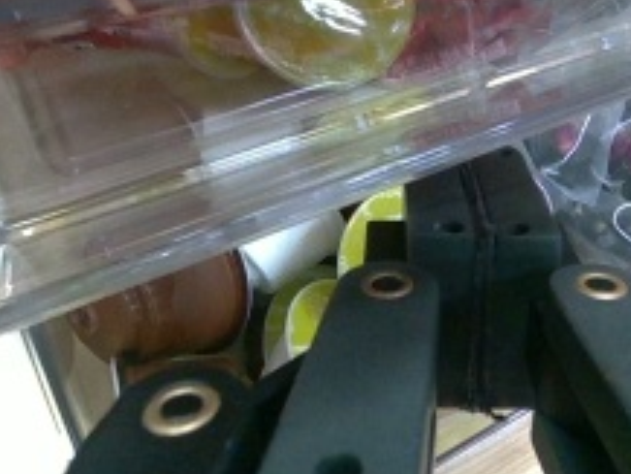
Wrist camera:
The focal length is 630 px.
How far is the spot at (457, 289) from me, looking through this camera?
=> 0.085 m
Which is nearer in depth, the spot at (423, 277) or the spot at (79, 373)?
=> the spot at (423, 277)
The spot at (513, 332) or the spot at (615, 373): which one is nearer the camera?
=> the spot at (615, 373)
I'd like the distance from the camera to the spot at (222, 399).
=> 0.064 m
For this image, determine the depth of the spot at (344, 440).
=> 0.056 m
